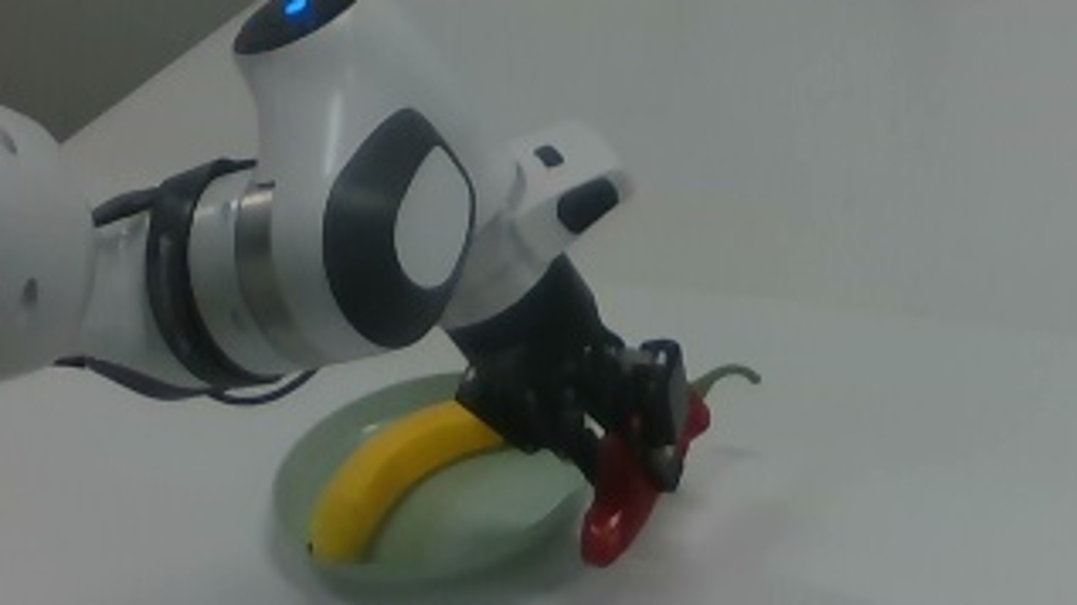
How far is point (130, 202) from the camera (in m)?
0.963
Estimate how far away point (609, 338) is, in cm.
108.0
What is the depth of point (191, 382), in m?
0.955
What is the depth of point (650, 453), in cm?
112.7
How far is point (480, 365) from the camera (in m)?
1.061
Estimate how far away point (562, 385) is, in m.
1.086
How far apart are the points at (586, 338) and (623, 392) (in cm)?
6.5
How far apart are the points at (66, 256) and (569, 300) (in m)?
0.375
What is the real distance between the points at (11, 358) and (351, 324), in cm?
20.4
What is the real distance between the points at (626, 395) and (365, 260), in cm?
25.9
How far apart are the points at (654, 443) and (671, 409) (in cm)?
3.9
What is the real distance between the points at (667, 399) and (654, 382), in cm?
1.6
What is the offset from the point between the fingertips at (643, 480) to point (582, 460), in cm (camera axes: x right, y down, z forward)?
-3.4, -1.2, -1.4
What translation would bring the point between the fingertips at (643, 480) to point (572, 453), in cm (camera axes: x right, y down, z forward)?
-4.0, -1.6, -1.3
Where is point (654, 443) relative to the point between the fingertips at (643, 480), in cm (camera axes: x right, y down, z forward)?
0.5, -2.3, -5.0
